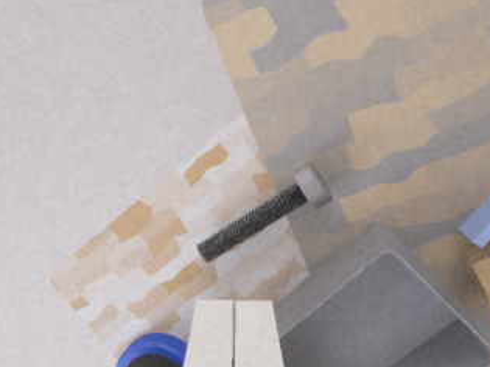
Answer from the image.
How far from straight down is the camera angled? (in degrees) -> 14
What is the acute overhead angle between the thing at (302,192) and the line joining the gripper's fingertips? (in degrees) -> 35
